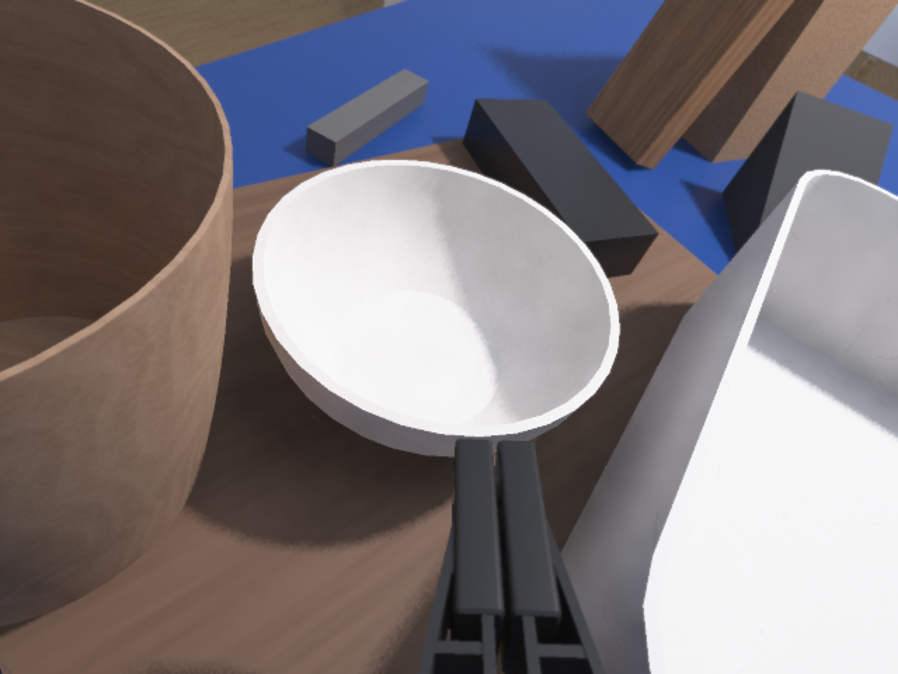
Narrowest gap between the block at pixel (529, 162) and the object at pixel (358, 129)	4cm
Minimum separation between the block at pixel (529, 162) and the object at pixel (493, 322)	3cm
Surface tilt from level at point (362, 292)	38°
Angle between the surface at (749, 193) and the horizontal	90°
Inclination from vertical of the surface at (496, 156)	0°
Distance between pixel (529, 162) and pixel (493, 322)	9cm
